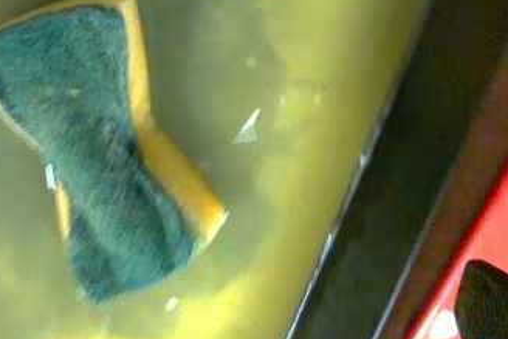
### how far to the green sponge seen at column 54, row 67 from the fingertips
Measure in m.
about 0.081m

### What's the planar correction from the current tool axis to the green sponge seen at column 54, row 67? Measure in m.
left 0.045m, up 0.021m

